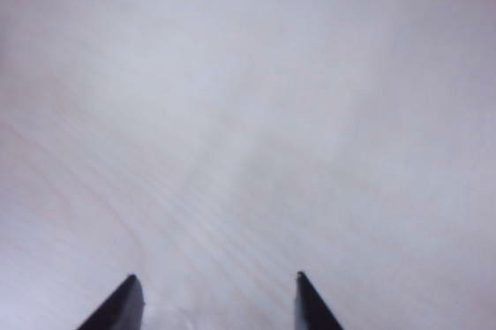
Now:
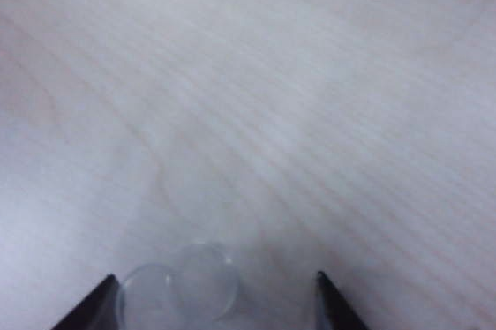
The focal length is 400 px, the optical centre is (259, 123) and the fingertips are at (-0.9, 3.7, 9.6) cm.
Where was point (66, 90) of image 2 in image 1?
[78, 195]
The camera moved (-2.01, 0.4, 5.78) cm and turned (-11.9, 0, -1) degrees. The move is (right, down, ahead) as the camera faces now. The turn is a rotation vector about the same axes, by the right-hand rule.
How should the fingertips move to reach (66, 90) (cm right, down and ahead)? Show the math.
Match in image 1: (78, 195)
Lens distortion: small
With the camera's turn undone = (78, 195) rotated by (11.9, 0, 1) degrees = (80, 108)
Shift in y = 108 - 90 = 18 px
Pixels from centre = 108 - 123 = -15 px
Depth = (focal length × move down - pixels from centre × move ahead) / shift = (400 × 0.4 - (-15) × 5.78) / 18 = (160 - (-86.7)) / 18 = 246.7 / 18 = 13.7 cm
Right of the camera = (x - centre x) × depth / focal length = (66 - 259) × 13.7 / 400 = -6.6 cm
Down from the camera = (y - centre y) × depth / focal length = (90 - 123) × 13.7 / 400 = -1.1 cm
From the fingertips = (right, down, depth) - fingertips = (-6.6, -1.1, 13.7) - (-0.9, 3.7, 9.6) = (-5.7, -4.8, 4.1) cm
Between the fingers? no
